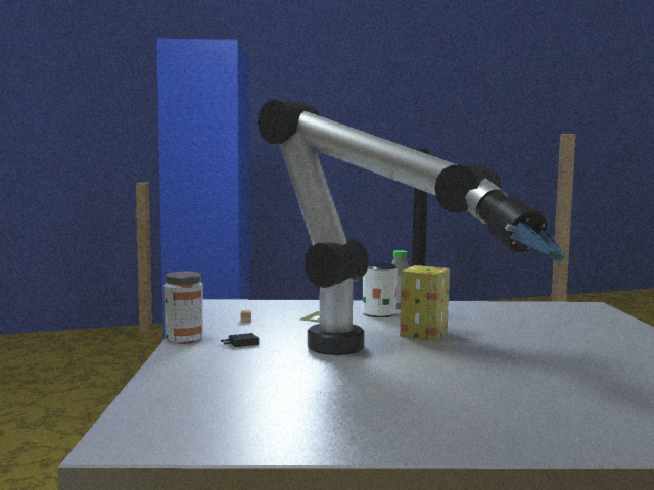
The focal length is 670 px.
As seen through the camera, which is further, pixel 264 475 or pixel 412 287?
pixel 412 287

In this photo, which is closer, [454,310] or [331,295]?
[331,295]

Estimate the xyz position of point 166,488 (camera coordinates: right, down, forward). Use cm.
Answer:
(-17.8, 27.0, 73.7)

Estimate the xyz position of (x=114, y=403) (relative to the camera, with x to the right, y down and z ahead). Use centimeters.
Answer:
(-29.2, 21.9, 91.8)

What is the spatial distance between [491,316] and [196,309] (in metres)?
0.64

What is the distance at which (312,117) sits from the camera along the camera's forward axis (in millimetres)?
1190

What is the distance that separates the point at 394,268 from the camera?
1438 millimetres

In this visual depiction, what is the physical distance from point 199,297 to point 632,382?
2.430ft

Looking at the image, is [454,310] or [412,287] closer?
[412,287]

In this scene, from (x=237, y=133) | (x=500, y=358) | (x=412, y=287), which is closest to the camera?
(x=500, y=358)

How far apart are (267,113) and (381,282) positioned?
0.45 m

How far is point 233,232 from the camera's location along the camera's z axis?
264.2cm

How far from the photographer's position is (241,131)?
2724 mm

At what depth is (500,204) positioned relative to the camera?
1.00m

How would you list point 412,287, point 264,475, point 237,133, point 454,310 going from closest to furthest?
1. point 264,475
2. point 412,287
3. point 454,310
4. point 237,133

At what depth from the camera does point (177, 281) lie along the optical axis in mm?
1201

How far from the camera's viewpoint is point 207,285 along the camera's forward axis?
2.67 metres

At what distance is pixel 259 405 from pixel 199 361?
230mm

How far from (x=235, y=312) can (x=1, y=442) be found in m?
1.60

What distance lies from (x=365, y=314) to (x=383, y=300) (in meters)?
0.06

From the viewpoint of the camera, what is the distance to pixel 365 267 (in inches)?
46.93

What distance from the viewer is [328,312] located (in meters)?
1.17

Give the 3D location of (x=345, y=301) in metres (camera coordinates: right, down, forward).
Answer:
(0.033, 0.100, 1.171)
